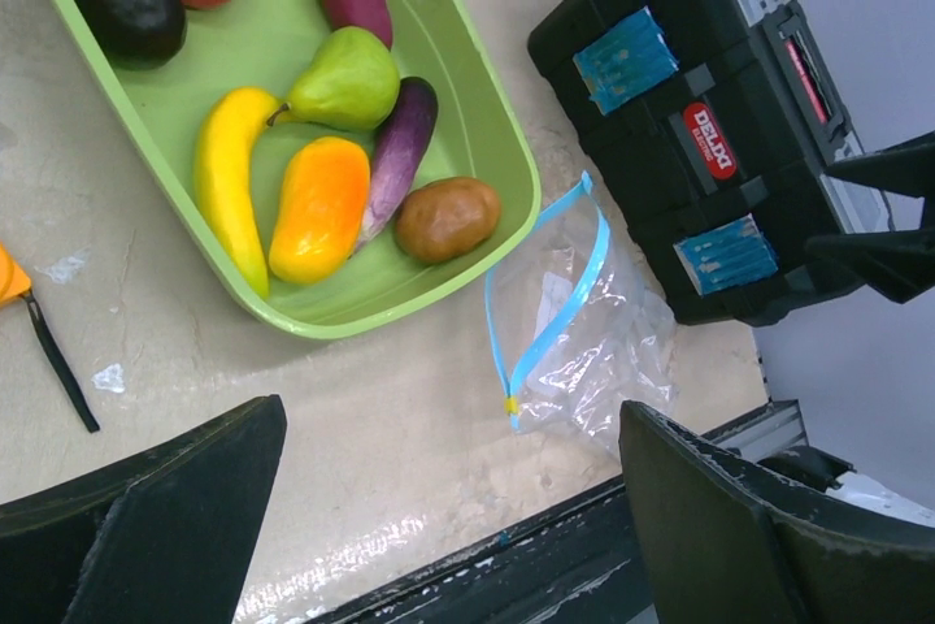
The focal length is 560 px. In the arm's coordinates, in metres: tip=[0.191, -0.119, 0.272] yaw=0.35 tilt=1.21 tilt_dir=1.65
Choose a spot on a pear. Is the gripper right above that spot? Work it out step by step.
Pear: at (342, 96)
Where the gripper would land: (218, 447)
Gap right in the image: about 0.038 m
Gap up in the image: about 0.242 m
Image right, in the arm's axes = (cos(yaw), sin(yaw)) = (cos(0.35), sin(0.35)) = (0.939, 0.343)
Image up, in the arm's axes = (-sin(yaw), cos(yaw)) = (-0.343, 0.939)
Move = gap right * image right + gap up * image up = 0.038 * (0.939, 0.343) + 0.242 * (-0.343, 0.939) = (-0.047, 0.240) m
New position = tip + move = (0.191, -0.119) + (-0.047, 0.240) = (0.144, 0.121) m
Distance to move = sqrt((-0.047)^2 + 0.240^2) = 0.245 m
Lined up (within 0.02 m)? 0.245 >= 0.02, so no
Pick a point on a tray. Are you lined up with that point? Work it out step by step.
Tray: at (253, 39)
Where the gripper would land: (218, 447)
Gap right in the image: about -0.017 m (as if seen from straight overhead; perspective puts the point's pixel right of the landing spot)
Gap up in the image: about 0.300 m
Image right, in the arm's axes = (cos(yaw), sin(yaw)) = (cos(0.35), sin(0.35)) = (0.939, 0.343)
Image up, in the arm's axes = (-sin(yaw), cos(yaw)) = (-0.343, 0.939)
Move = gap right * image right + gap up * image up = -0.017 * (0.939, 0.343) + 0.300 * (-0.343, 0.939) = (-0.119, 0.276) m
New position = tip + move = (0.191, -0.119) + (-0.119, 0.276) = (0.072, 0.157) m
Distance to move = sqrt((-0.119)^2 + 0.276^2) = 0.301 m
Lined up (within 0.02 m)? 0.301 >= 0.02, so no
